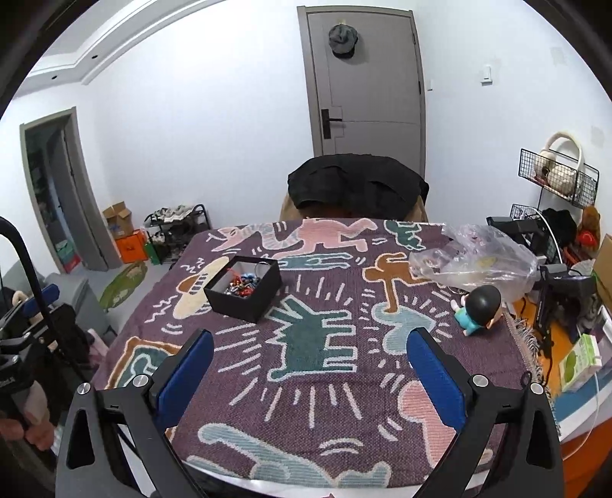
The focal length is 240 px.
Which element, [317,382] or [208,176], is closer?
[317,382]

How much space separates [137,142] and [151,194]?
1.861 ft

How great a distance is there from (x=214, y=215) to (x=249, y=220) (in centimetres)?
34.2

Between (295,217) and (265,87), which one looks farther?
(265,87)

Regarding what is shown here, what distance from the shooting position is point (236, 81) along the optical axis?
4.395 feet

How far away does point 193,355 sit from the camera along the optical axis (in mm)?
86

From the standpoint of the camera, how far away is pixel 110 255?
6.882ft

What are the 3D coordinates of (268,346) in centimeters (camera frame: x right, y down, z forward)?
(-6.5, 13.1, 35.3)

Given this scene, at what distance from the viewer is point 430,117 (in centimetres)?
131.5

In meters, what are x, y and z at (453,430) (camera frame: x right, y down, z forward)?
(0.180, 0.207, 0.197)

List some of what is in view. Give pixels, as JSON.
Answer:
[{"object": "clear plastic bag", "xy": [474, 261]}, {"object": "wire rack", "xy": [555, 172]}]

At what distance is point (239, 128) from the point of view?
5.144 ft

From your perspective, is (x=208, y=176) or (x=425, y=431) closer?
(x=425, y=431)

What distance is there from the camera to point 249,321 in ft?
1.311

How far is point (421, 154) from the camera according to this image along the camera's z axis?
158.5 cm

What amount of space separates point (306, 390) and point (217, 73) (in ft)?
6.777

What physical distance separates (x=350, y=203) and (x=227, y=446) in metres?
0.777

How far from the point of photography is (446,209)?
1.361 m
